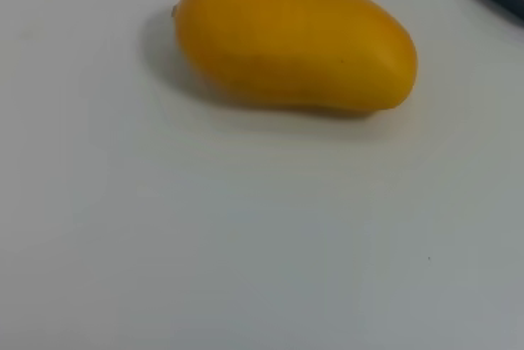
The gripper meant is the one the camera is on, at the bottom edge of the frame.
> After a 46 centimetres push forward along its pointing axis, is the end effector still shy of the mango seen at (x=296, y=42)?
no
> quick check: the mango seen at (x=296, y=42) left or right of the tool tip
left
